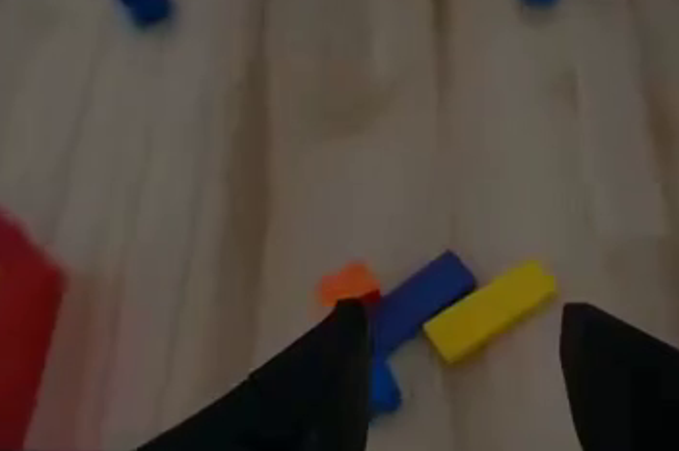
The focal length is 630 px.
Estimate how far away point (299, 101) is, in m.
0.435
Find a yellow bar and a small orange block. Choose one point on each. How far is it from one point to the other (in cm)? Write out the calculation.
Yellow bar: pixel (490, 313), depth ≈ 34.1 cm
Small orange block: pixel (348, 284), depth ≈ 33.9 cm
Difference across the image ≈ 7.9 cm
Depth difference = 34.1 − 33.9 = 0.2 cm
Total distance = √(difference across the image² + depth difference²) = √(7.9² + 0.2²) = 7.9 cm
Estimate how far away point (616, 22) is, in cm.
43.9
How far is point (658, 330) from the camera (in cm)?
34.5
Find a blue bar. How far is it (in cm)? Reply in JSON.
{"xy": [425, 297], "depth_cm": 34.9}
